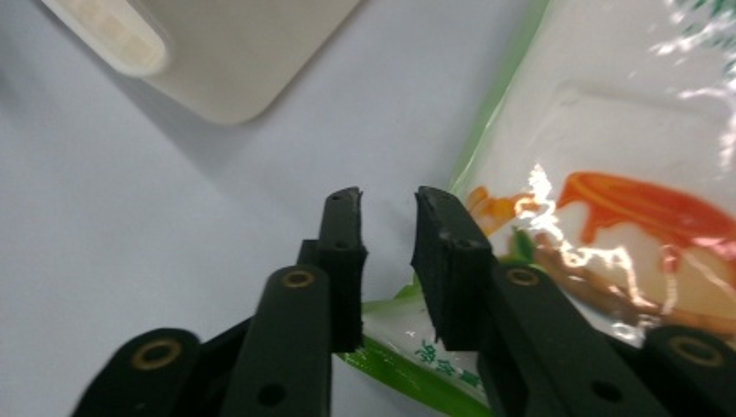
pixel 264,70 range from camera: 14 cm
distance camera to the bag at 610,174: 10 cm
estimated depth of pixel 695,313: 8 cm
